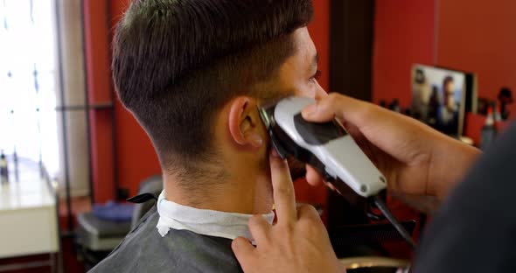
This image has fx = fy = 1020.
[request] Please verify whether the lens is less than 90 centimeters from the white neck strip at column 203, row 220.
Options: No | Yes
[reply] No
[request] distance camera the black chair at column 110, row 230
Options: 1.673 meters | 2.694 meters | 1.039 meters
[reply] 2.694 meters
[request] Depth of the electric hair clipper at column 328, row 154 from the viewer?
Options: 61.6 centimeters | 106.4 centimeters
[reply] 106.4 centimeters
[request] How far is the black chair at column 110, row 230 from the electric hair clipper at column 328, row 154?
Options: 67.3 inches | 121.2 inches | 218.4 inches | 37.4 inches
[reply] 67.3 inches
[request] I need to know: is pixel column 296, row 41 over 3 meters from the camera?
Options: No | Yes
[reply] No
